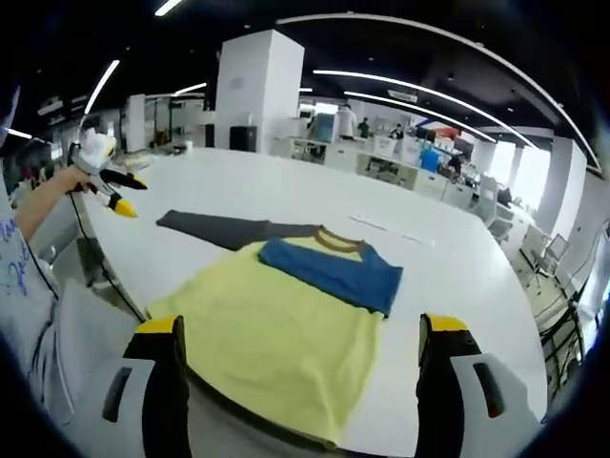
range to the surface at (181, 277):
338 millimetres
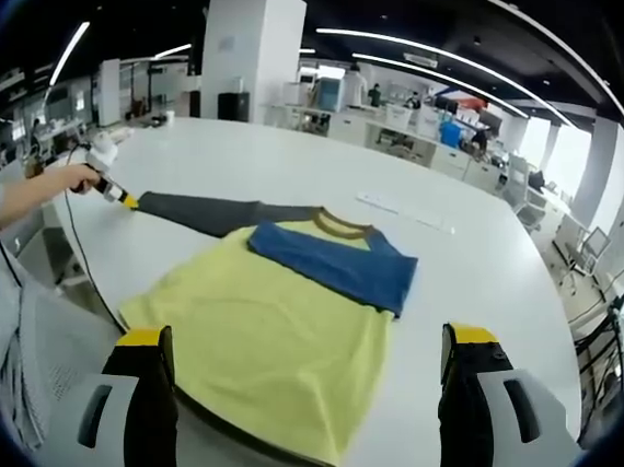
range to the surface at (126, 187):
520 millimetres
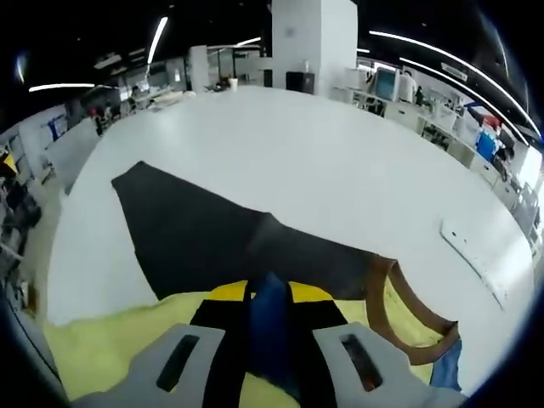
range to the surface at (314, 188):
246 millimetres
